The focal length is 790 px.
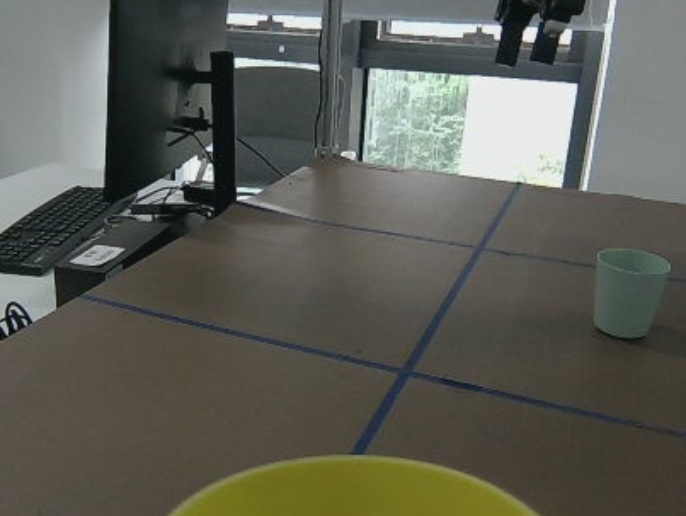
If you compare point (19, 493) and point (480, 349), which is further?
point (480, 349)

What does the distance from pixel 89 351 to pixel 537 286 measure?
563mm

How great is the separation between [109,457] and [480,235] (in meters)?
0.720

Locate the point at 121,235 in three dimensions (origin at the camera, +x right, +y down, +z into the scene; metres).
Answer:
(-0.344, -0.034, 1.210)

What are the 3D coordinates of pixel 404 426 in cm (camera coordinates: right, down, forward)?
(5.4, 14.9, 70.7)

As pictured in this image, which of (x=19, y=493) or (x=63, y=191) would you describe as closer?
(x=19, y=493)

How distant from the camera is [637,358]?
864mm

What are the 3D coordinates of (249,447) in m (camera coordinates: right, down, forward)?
(-0.079, 0.159, 0.661)

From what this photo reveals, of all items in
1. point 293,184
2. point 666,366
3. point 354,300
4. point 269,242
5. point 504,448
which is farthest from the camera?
point 293,184

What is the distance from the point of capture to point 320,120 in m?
1.567

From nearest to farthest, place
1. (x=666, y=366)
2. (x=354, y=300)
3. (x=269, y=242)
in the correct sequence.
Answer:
(x=666, y=366)
(x=354, y=300)
(x=269, y=242)

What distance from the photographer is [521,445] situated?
2.276 feet

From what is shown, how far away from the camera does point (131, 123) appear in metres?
1.140

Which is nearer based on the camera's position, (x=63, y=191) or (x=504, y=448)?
(x=504, y=448)

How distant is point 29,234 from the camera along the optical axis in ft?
4.369

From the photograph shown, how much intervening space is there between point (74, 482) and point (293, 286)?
431 mm

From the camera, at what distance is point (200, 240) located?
110.2 centimetres

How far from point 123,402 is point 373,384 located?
23.8 cm

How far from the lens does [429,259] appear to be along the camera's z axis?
1.097 meters

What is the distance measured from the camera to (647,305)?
89.1 centimetres

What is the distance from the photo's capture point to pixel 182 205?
1405 mm

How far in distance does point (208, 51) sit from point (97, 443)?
0.941 metres

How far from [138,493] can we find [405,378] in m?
0.296
